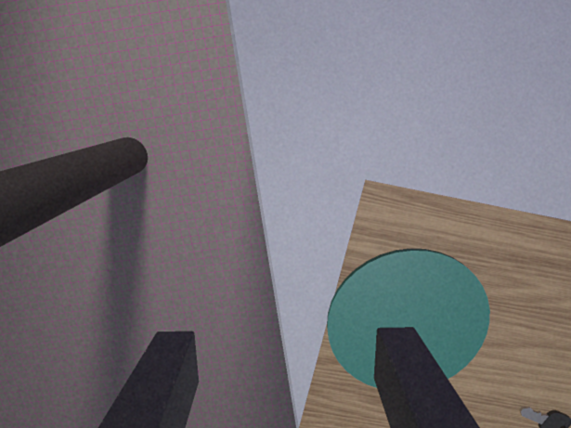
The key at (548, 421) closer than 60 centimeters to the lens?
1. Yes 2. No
1. Yes
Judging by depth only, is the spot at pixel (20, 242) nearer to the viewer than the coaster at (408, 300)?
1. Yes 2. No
2. No
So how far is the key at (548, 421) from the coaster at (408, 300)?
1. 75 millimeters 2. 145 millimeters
2. 145 millimeters
